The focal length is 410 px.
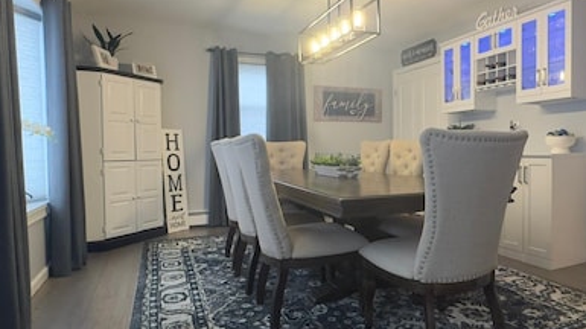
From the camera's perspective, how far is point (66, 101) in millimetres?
3497

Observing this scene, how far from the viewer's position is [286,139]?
5.36 meters

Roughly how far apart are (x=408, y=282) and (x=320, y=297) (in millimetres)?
862

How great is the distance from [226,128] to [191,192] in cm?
90

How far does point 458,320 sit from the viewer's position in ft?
6.95

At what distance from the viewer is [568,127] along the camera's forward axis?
3257mm

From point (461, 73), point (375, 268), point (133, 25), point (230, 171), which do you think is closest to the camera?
point (375, 268)

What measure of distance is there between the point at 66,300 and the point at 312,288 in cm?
154

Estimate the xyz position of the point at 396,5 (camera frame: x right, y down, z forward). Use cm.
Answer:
(108, -164, 413)

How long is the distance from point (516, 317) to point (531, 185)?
4.53 feet

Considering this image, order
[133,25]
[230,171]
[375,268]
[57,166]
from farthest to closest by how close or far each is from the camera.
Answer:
[133,25] → [57,166] → [230,171] → [375,268]

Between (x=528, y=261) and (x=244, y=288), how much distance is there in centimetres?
225

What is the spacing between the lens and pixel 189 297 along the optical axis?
277 centimetres

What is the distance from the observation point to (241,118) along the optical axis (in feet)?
17.7

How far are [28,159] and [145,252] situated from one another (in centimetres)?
119

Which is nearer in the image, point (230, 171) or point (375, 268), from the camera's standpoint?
point (375, 268)

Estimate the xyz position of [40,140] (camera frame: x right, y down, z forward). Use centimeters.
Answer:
(-193, -19, 364)

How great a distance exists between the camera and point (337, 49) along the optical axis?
3.27m

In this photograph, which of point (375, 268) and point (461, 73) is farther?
point (461, 73)

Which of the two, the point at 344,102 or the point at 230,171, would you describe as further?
the point at 344,102

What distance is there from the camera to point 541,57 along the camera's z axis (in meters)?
3.18

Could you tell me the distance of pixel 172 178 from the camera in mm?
5029

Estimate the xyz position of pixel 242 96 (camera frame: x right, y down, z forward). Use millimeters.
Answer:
(-583, -856, 5393)
